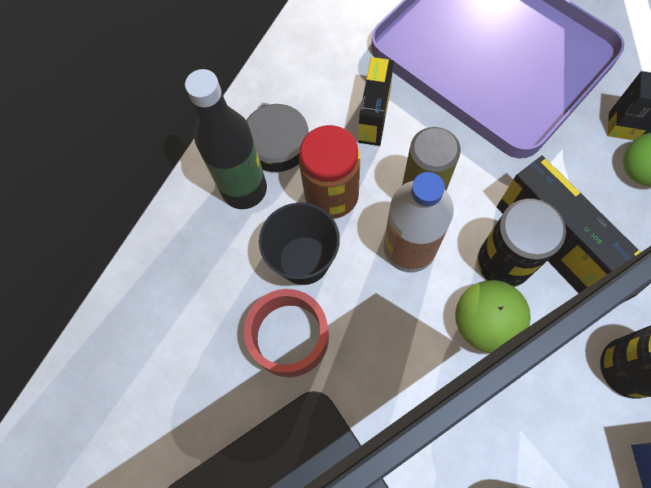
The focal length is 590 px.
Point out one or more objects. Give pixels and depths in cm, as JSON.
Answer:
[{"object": "jar", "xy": [330, 169], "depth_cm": 62.6}, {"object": "bottle", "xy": [417, 223], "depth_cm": 58.3}, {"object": "box", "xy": [375, 101], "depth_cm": 71.1}, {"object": "tray", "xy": [500, 63], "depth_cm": 80.0}]

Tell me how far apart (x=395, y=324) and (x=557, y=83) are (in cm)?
39.7

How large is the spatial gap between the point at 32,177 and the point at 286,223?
0.890 ft

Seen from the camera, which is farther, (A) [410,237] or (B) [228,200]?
(B) [228,200]

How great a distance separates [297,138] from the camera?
2.420 ft

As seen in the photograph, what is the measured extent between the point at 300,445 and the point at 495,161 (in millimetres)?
425

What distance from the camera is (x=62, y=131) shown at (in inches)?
23.47

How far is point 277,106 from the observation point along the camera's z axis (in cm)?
75.4

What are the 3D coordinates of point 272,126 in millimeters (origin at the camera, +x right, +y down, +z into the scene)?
(-68, -149, 745)

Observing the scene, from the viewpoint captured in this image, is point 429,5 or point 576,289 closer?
point 576,289

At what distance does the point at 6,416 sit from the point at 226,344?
0.860ft

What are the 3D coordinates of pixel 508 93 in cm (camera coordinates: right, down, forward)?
(24.4, -20.1, 78.4)

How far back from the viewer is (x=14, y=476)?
2.139ft

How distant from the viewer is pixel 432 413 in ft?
0.638

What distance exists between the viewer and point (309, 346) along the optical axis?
2.254 feet

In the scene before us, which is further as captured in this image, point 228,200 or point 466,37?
point 466,37

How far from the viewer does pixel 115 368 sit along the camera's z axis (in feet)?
2.254

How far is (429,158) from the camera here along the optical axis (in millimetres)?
612
